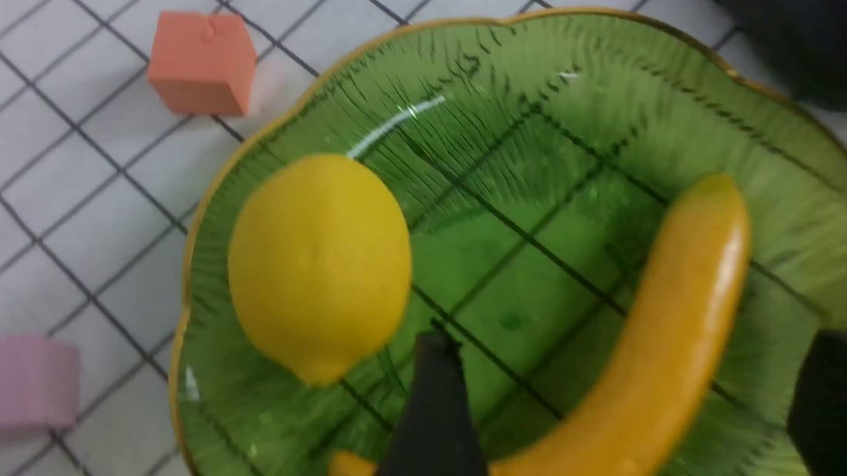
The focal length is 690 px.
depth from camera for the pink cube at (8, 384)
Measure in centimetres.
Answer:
25.4 centimetres from the camera.
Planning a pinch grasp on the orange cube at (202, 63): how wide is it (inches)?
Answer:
1.8 inches, roughly.
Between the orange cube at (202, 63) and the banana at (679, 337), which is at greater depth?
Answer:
The orange cube sits farther back.
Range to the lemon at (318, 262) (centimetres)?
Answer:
The camera is 22.6 centimetres from the lemon at (318, 262).
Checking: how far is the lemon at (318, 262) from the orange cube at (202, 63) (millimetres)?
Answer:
Estimated: 115 millimetres.
